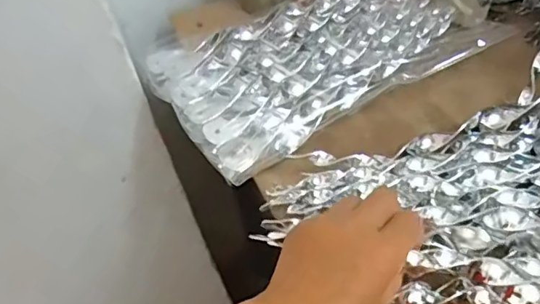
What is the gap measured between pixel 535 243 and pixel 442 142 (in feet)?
0.389

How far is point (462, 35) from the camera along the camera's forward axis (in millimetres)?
531

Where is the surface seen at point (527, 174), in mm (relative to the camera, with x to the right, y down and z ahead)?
(195, 17, 393)

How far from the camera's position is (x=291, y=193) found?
402 mm

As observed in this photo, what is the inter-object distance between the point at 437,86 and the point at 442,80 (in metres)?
0.012

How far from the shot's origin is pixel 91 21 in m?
0.477

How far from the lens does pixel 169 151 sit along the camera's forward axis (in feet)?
2.021

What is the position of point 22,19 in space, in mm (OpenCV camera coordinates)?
(-197, -106, 457)

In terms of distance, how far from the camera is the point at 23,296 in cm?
73.3

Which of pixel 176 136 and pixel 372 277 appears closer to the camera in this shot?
pixel 372 277

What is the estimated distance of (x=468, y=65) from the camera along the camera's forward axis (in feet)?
1.779

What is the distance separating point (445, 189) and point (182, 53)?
1.002 feet

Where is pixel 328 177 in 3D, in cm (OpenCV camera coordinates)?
(4.4, 2.0, 40.7)

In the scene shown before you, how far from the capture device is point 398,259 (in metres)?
0.315

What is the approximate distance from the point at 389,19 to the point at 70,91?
316 millimetres

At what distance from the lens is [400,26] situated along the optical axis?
0.538 m

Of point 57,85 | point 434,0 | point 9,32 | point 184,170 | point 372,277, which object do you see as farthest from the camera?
point 184,170

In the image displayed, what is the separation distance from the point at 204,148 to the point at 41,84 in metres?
0.159

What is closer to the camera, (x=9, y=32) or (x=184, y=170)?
(x=9, y=32)

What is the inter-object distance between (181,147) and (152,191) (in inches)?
3.03

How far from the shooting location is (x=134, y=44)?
668 millimetres

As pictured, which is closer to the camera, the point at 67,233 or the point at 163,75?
the point at 163,75

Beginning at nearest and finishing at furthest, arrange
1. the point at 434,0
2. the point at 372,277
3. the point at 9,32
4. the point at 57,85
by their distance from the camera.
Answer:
the point at 372,277, the point at 9,32, the point at 57,85, the point at 434,0
